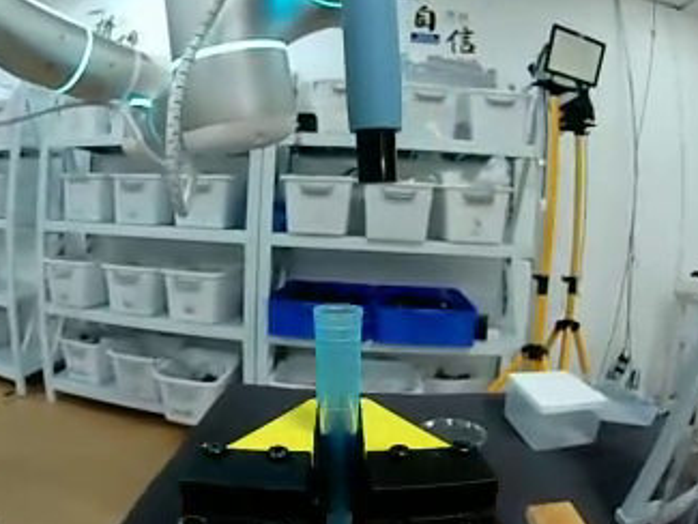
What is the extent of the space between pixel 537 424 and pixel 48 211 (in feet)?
7.719

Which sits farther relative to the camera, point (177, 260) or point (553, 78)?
point (177, 260)

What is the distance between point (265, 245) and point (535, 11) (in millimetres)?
2046

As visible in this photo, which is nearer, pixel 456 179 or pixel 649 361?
pixel 456 179

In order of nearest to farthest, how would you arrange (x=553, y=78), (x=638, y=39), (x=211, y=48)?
1. (x=211, y=48)
2. (x=553, y=78)
3. (x=638, y=39)

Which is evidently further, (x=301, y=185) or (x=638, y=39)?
(x=638, y=39)

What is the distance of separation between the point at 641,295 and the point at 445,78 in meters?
1.716

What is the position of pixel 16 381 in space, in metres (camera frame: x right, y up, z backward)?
(-1.855, -0.696, -1.977)

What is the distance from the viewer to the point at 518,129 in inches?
69.19

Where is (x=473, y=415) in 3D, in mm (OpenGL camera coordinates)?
(184, -228, -628)

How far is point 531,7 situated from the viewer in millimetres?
2212

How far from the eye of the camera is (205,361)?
6.709 feet

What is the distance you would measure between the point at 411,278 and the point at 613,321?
1248 millimetres

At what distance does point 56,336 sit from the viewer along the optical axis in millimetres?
2118

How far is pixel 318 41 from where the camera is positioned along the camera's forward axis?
2.283m

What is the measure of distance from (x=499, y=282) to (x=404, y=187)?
945 millimetres

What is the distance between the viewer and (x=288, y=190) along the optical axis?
5.802 feet

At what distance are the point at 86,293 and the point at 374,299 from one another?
141.4 cm

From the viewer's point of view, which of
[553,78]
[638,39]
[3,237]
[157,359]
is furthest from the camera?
[3,237]

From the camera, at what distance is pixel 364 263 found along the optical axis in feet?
7.798

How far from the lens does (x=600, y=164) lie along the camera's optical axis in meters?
2.256

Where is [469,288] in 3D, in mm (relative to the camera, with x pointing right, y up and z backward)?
(639, -145, -2354)

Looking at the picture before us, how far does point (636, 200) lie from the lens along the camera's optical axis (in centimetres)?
226.9
